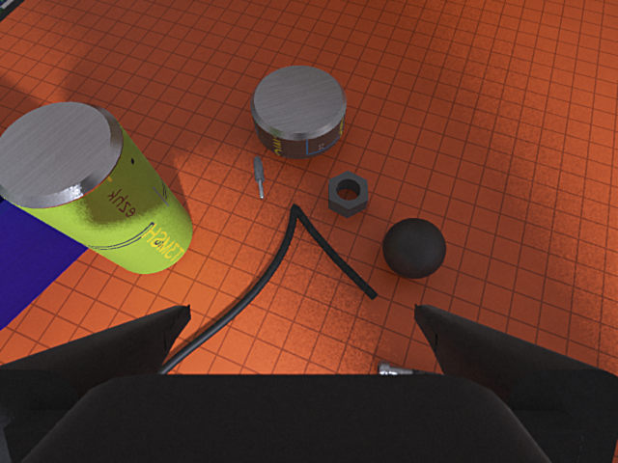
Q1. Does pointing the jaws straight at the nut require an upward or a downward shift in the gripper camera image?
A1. up

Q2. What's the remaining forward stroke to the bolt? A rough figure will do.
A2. 8 centimeters

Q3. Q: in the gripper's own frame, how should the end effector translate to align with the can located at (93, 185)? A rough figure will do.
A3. 10 centimeters left; 5 centimeters up

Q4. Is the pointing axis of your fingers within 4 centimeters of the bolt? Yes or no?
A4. no

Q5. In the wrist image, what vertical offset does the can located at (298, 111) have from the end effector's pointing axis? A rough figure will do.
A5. 10 centimeters up

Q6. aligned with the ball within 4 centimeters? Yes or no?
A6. no

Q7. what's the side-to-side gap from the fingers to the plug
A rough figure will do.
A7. 4 centimeters left

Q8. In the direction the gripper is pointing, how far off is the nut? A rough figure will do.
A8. 17 centimeters

